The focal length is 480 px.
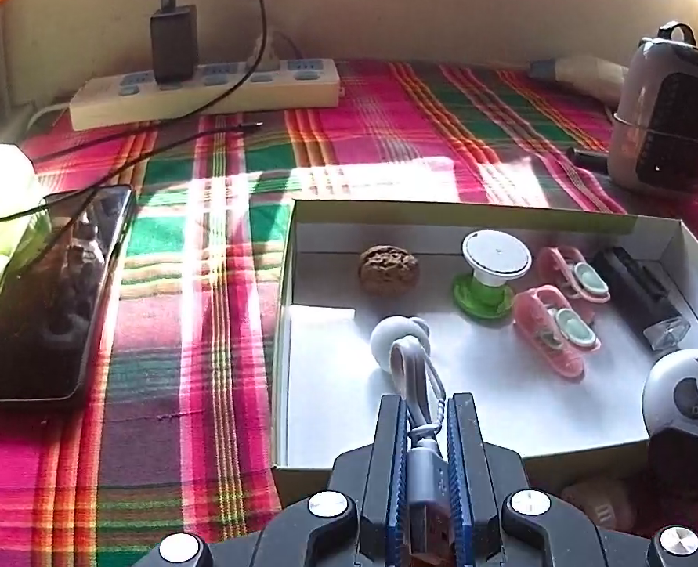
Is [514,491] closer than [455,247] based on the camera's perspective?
Yes

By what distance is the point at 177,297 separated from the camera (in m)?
0.237

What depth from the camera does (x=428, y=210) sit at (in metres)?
0.247

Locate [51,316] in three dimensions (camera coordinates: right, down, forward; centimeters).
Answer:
(-15.5, 1.6, 21.5)

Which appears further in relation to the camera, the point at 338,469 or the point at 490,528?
the point at 338,469

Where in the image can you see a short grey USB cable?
(421,459)

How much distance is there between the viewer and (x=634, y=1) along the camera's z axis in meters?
0.498

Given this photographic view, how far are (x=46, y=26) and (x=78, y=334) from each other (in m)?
0.420

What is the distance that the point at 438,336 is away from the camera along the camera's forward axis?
0.732 ft

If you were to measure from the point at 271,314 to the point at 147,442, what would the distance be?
0.086 m

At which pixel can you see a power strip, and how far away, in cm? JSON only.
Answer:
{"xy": [206, 91], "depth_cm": 38.9}

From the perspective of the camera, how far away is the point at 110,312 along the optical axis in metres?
0.228

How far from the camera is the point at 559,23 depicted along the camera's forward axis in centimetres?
51.5

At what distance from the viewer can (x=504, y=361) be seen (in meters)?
0.213

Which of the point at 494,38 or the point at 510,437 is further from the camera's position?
the point at 494,38

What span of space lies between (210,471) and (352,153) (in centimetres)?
25.0

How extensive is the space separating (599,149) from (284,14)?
36.3 centimetres

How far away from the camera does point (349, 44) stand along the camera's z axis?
51.0 centimetres

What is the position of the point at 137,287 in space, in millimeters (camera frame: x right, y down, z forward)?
(-114, 2, 241)

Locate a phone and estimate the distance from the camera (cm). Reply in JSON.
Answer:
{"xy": [49, 298], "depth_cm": 22.4}

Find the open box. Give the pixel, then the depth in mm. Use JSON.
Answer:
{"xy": [346, 393], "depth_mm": 199}

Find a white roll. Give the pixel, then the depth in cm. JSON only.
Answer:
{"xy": [598, 502], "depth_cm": 13.7}
